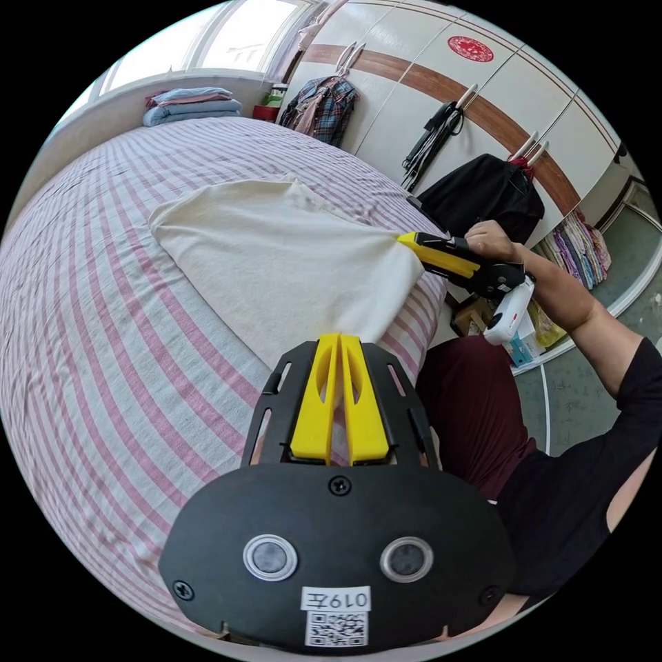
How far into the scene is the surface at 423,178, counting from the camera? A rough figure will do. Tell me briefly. Looks like 132 cm.
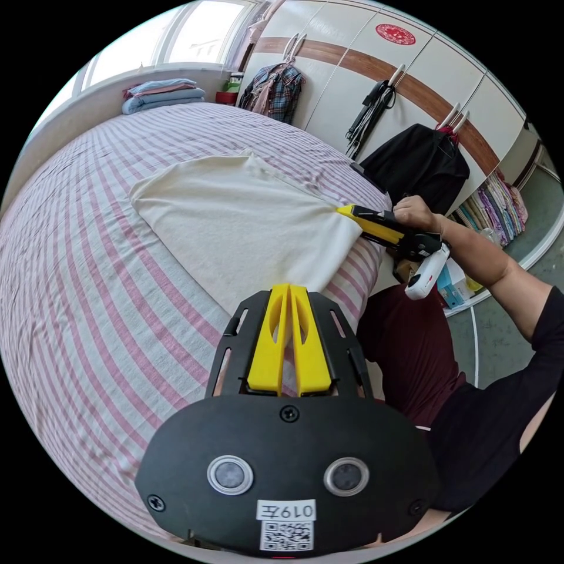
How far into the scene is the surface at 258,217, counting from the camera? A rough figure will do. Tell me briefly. Looks like 30 cm.
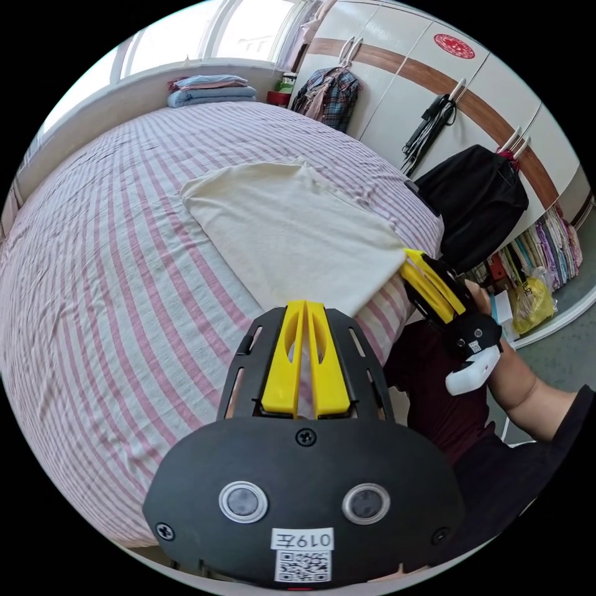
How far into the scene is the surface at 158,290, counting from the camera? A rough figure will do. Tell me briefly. Looks like 23 cm.
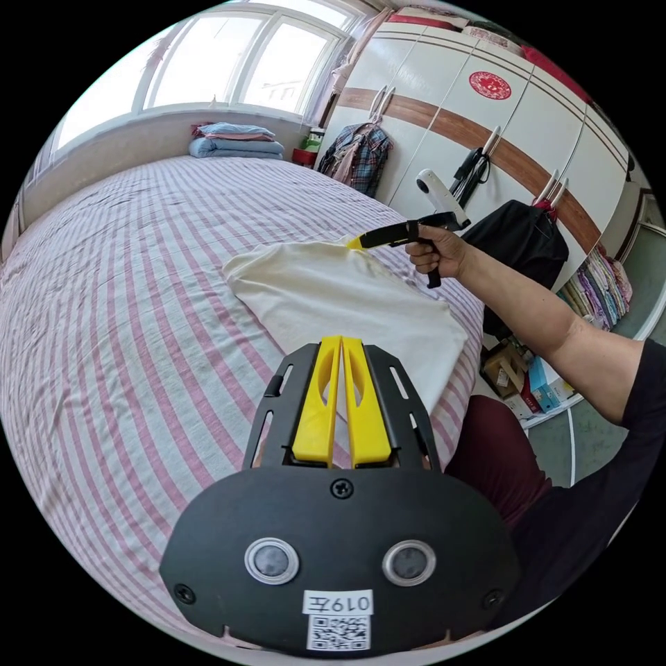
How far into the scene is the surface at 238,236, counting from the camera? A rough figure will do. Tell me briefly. Looks like 43 cm.
